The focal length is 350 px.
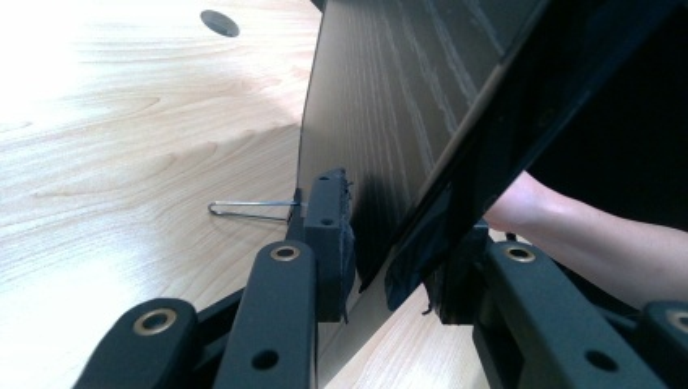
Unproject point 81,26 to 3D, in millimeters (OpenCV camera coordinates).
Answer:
(-241, -155, 322)

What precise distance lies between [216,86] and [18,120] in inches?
6.70

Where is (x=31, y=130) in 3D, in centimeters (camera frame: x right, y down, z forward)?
(-21.9, -4.5, 24.5)

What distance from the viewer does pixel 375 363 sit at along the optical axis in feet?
0.945

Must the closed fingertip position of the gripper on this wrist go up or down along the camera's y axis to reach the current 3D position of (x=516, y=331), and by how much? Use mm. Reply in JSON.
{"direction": "down", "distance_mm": 22}

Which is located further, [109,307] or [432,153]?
[109,307]

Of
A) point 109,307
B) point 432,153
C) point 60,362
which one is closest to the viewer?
point 432,153

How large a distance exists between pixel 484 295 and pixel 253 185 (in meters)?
0.274

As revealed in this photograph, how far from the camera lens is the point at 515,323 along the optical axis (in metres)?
0.062

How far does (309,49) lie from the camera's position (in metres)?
0.529

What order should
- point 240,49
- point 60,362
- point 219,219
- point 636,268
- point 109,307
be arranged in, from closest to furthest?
point 60,362
point 109,307
point 219,219
point 636,268
point 240,49

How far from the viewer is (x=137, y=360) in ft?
0.169

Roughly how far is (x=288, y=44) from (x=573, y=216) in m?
0.416

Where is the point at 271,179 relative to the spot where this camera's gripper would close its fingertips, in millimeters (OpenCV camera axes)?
(-80, -17, 229)

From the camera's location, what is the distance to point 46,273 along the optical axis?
0.669 ft

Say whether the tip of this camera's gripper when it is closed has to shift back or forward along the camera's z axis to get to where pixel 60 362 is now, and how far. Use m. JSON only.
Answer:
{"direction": "forward", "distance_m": 0.075}

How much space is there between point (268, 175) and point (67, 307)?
0.607 feet

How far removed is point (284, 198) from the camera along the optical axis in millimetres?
336

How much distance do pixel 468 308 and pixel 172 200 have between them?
250mm

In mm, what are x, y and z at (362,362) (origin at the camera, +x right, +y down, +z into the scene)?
(15, 135, 283)

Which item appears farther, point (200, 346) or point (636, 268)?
point (636, 268)

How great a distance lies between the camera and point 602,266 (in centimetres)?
32.9

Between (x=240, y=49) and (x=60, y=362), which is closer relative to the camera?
(x=60, y=362)

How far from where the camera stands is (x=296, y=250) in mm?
78

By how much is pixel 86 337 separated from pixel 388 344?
220mm

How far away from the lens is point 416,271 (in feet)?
0.246

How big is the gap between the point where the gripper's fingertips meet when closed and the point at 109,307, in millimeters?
193
